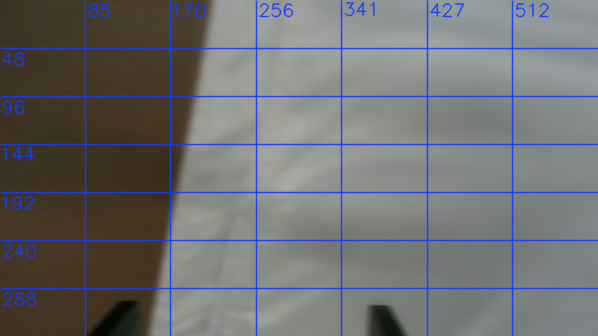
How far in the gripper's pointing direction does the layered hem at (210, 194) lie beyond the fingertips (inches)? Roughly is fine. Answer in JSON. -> {"result_in": 4}
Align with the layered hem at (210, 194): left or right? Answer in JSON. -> {"result": "left"}
